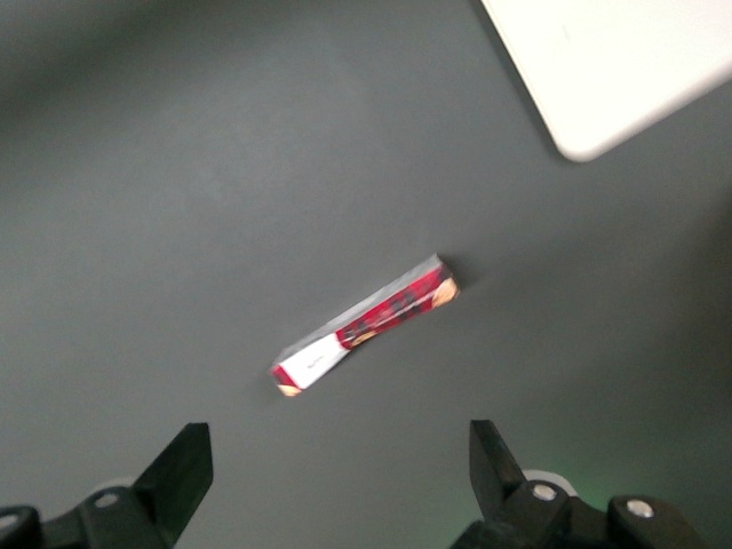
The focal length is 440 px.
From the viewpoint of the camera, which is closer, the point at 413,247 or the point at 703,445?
the point at 413,247

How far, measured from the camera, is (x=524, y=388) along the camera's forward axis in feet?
1.981

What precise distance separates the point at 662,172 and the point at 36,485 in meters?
0.956

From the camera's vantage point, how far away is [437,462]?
631mm

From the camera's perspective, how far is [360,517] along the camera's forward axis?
2.144 feet

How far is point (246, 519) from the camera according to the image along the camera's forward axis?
657 mm

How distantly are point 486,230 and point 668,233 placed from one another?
22.9 cm

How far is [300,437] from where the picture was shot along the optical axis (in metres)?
0.625

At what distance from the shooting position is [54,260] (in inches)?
22.48

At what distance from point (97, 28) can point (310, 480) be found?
638mm

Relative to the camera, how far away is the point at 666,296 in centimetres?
57.2

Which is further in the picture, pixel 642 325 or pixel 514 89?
pixel 642 325

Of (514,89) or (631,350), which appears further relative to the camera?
(631,350)

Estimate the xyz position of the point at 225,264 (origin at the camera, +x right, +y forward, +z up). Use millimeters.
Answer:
(-185, 570, 20)

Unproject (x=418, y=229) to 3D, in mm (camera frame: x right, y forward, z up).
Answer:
(61, 557, 64)

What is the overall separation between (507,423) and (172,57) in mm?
633

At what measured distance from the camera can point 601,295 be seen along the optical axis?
1.880 feet
